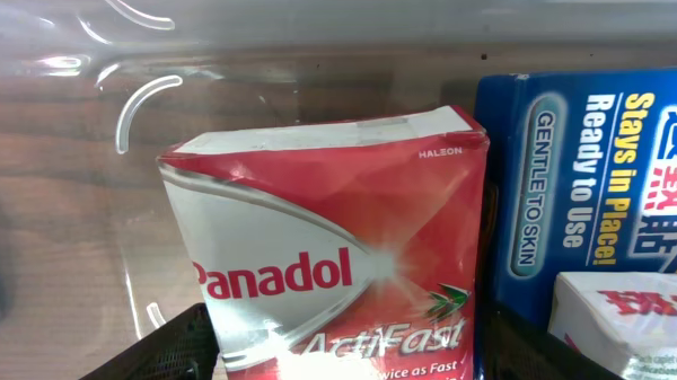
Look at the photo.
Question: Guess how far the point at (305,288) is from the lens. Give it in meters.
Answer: Around 0.076 m.

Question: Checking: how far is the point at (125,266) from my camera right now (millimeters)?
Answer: Around 127 mm.

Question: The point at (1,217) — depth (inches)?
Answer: Around 4.8 in.

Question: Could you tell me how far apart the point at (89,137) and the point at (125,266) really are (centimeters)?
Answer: Around 4.5 cm.

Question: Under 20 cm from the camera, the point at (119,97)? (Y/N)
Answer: Y.

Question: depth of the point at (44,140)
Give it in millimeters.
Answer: Around 114 mm.

